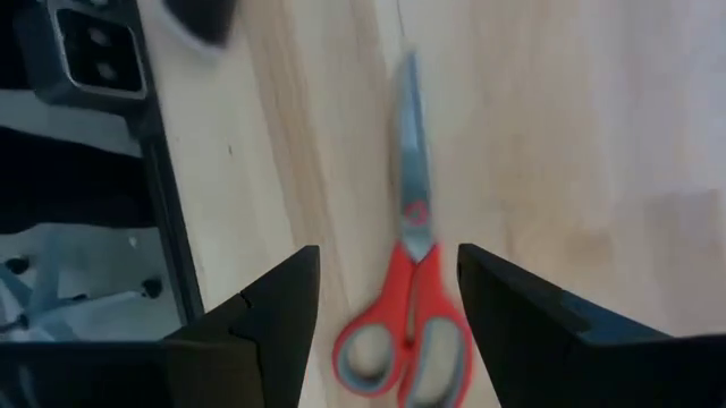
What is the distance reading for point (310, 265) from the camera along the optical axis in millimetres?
91

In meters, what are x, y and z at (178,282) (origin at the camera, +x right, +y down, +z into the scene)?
(-0.116, 0.052, 0.236)

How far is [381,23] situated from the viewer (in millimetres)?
185

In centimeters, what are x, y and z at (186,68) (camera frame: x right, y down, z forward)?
(-10.2, -7.8, 21.6)

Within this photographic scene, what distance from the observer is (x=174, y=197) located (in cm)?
22.9

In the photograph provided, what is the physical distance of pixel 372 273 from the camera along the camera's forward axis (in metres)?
0.203

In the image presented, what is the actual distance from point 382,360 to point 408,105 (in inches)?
5.48

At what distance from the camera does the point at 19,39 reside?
0.587 ft

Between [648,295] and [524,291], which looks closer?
[524,291]

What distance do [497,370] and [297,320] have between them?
4.6cm

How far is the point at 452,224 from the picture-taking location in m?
0.189

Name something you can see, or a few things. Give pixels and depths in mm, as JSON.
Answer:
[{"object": "red-handled scissors", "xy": [411, 297], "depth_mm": 194}]

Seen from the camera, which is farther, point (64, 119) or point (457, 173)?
point (64, 119)

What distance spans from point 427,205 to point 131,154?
7.29 inches

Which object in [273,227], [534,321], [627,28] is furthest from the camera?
[273,227]

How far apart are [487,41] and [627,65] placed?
2.40 inches

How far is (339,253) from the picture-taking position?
0.207 meters

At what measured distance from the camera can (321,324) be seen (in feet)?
0.704
